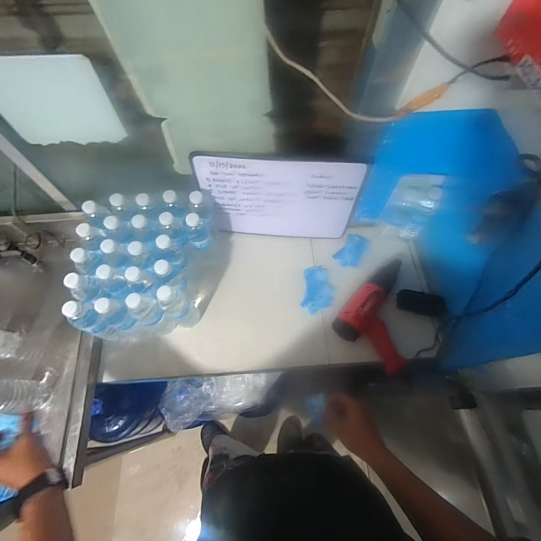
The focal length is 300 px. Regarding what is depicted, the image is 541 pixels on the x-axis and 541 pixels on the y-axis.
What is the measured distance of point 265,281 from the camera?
2.726 ft

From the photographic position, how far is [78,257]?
0.651m

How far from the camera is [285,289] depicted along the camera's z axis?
0.825 metres

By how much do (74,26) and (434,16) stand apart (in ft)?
2.332

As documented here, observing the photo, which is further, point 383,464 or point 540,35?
point 383,464

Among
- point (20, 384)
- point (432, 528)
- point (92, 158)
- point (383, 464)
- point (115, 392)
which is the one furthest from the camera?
point (115, 392)

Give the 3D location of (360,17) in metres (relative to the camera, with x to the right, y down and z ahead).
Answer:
(0.199, -0.560, 0.654)

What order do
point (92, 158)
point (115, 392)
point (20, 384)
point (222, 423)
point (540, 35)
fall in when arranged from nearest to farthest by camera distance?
point (540, 35) → point (20, 384) → point (92, 158) → point (115, 392) → point (222, 423)

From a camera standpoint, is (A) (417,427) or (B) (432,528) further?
(A) (417,427)

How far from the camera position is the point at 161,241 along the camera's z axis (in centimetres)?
65.2

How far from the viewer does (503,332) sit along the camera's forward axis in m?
0.561

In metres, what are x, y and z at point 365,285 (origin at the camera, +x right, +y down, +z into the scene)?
(0.250, 0.041, 0.781)

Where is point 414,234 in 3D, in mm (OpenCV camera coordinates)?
(397, -98, 814)

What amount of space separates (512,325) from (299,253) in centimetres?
50.4

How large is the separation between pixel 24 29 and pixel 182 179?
43.4cm

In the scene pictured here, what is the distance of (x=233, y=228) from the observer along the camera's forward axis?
33.88 inches

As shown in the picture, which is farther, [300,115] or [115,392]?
[115,392]

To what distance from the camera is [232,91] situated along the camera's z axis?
0.524 meters

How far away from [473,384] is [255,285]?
1.763 ft

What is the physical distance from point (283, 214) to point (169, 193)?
0.945ft

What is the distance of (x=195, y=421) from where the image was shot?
1.060 metres

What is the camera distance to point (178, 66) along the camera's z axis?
1.603 ft

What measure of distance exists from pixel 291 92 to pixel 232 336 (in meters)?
0.687
